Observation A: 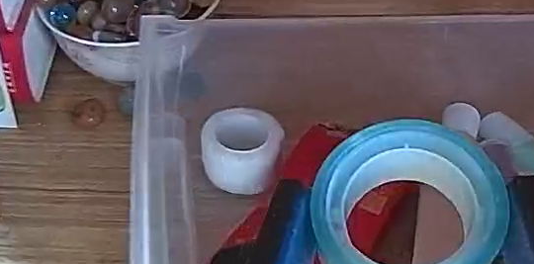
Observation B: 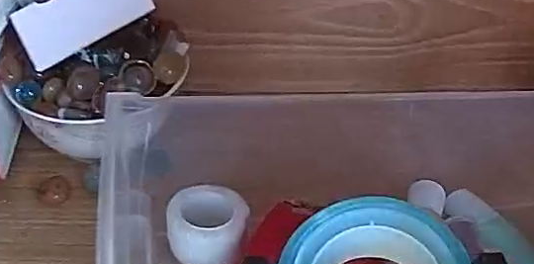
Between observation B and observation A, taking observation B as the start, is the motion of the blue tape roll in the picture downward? no
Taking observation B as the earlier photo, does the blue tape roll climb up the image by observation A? yes
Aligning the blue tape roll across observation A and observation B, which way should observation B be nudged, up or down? up
